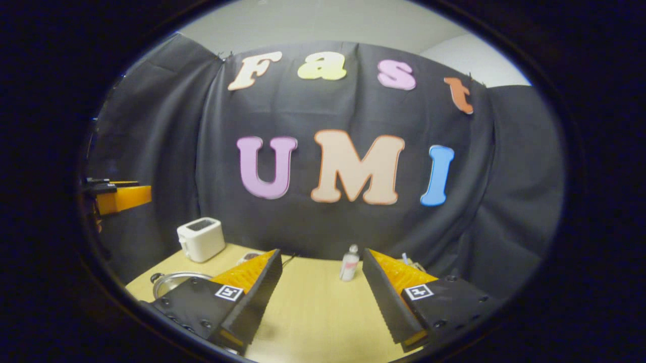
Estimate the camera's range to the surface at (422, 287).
The depth is 6.2 centimetres.
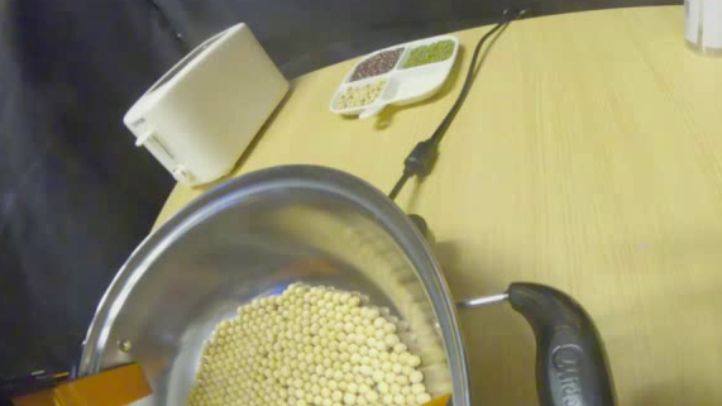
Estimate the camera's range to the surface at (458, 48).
The depth is 45.5 centimetres.
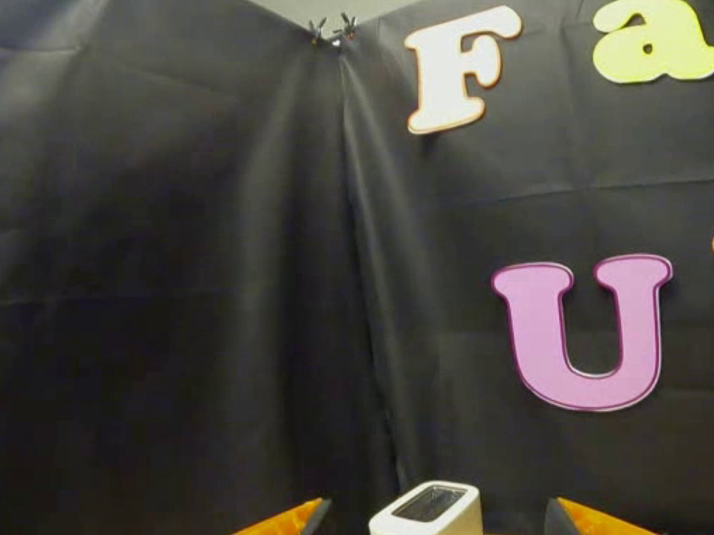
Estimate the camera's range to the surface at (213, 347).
The depth is 67.1 centimetres.
